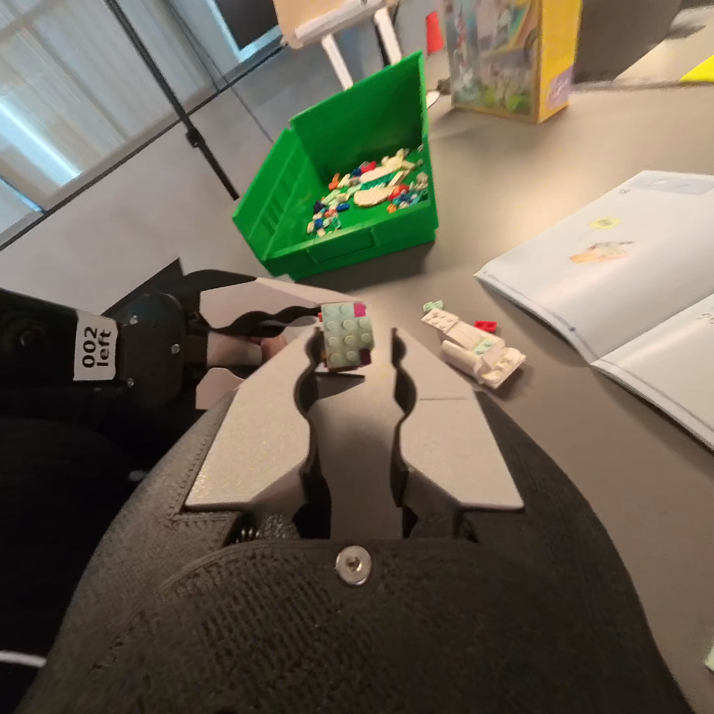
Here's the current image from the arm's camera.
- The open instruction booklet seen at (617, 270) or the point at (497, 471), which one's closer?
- Going with the point at (497, 471).
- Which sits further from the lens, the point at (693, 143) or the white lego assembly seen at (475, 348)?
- Farther: the point at (693, 143)
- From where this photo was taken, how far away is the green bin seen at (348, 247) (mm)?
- Depth: 327 mm.
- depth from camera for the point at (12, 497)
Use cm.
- Maybe 16.9 cm.
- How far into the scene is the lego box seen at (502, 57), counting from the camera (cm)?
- Close to 36.8 cm.
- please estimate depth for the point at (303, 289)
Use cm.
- The point at (303, 289) sits about 16.4 cm away.
